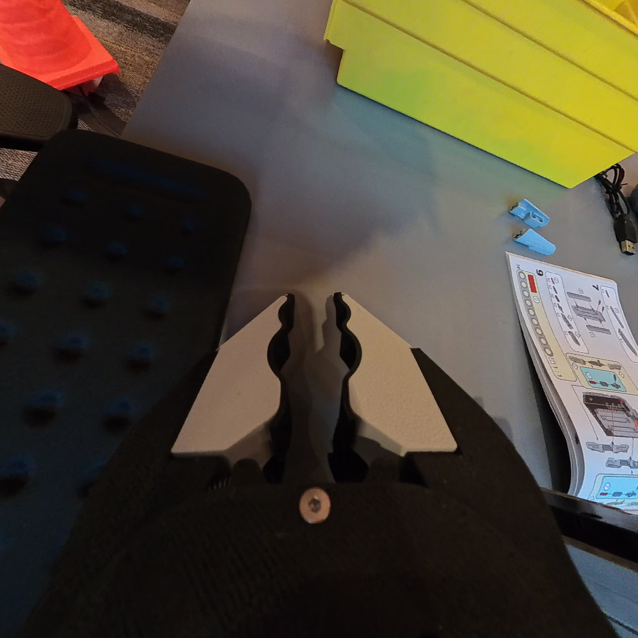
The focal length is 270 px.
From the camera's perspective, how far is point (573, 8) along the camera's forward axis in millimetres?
162

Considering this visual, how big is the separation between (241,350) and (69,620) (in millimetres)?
65

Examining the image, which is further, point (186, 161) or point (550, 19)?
point (550, 19)

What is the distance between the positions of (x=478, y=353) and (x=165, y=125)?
25.4 cm

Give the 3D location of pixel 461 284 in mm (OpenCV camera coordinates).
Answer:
(105, -25, 199)

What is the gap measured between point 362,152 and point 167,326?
0.195 m

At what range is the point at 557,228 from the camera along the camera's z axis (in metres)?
0.255

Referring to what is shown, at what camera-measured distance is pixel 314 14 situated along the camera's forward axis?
0.252 m

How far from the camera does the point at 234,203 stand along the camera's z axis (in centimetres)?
14.8

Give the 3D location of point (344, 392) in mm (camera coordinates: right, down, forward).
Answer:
(7, 22, 79)

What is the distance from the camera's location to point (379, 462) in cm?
6.0

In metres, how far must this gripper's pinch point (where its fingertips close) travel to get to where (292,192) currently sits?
0.079

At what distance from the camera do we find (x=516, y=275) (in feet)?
0.710

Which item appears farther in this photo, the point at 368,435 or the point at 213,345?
the point at 213,345

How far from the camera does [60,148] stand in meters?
0.128

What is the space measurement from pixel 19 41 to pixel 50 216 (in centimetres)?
123.4

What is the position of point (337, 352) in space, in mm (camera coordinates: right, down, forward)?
(11, 19, 155)

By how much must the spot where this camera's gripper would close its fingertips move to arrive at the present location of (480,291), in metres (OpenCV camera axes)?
(0.124, -0.008, 0.049)

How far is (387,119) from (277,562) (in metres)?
0.295

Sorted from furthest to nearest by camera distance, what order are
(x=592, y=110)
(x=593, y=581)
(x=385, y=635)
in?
(x=592, y=110) → (x=593, y=581) → (x=385, y=635)

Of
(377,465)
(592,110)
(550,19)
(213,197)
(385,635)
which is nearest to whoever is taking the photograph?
(385,635)

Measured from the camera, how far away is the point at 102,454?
9.6 centimetres

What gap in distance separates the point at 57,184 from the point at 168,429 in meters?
0.132

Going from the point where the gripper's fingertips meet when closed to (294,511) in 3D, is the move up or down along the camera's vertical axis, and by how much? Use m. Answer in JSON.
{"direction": "down", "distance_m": 0.049}

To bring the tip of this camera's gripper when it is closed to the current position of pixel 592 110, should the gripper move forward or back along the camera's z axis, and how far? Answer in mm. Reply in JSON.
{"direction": "forward", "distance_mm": 58}

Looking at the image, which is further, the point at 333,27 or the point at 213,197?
the point at 333,27

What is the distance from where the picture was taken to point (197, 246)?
132 millimetres
